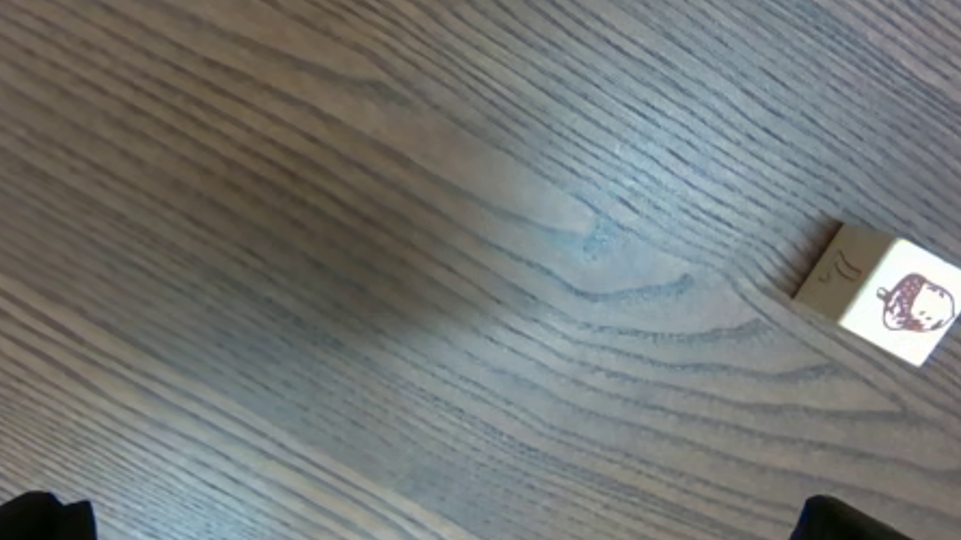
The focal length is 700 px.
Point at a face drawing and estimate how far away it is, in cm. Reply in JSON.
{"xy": [921, 309], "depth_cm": 20.7}
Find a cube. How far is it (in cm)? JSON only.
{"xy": [882, 286], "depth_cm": 20.6}
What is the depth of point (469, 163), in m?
0.229
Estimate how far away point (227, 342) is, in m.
0.244
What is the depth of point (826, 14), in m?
0.217
